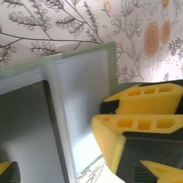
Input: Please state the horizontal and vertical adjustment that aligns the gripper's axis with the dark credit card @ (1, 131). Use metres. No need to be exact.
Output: Adjust 0.04m left and 0.01m up.
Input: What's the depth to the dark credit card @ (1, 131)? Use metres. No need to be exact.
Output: I'd estimate 0.10m.
